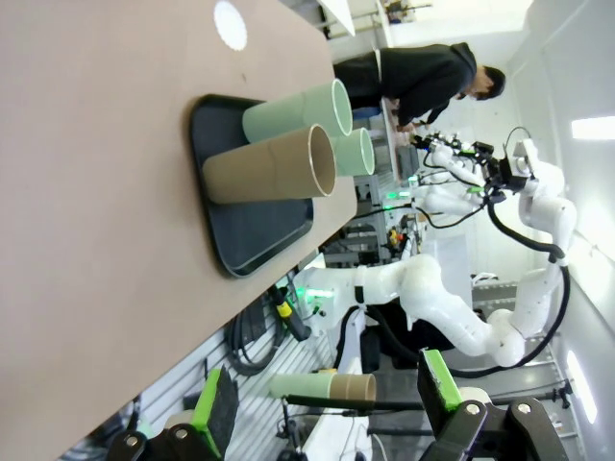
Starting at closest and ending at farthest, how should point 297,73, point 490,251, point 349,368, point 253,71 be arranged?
point 253,71 < point 297,73 < point 349,368 < point 490,251

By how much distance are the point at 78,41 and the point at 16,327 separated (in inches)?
10.69

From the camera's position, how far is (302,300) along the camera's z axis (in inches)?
38.33

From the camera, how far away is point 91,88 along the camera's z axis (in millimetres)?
280

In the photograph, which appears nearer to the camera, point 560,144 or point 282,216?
point 282,216

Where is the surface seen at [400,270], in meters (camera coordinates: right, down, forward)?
(0.253, 0.094, 0.931)

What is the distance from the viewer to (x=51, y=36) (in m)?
0.23

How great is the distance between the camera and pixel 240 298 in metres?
0.50

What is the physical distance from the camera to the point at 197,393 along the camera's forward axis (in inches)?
22.77

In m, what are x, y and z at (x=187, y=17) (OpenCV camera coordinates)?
(-0.170, -0.311, 0.411)

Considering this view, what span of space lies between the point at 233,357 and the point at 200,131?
466mm

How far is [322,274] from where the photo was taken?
1022mm

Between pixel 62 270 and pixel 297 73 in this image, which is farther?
pixel 297 73

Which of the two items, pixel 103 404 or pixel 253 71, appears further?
pixel 253 71

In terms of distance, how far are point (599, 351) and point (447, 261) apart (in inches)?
75.02

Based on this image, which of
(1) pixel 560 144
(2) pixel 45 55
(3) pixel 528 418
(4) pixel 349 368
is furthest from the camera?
(1) pixel 560 144

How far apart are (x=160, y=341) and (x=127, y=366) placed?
5.3cm

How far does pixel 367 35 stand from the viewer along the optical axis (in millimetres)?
3631

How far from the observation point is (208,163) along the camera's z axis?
434 millimetres

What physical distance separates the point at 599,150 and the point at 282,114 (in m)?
3.31

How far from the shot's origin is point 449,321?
87.0 cm

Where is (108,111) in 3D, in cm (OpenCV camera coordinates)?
(-20.3, -12.6, 30.2)

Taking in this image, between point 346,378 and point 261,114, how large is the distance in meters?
0.58
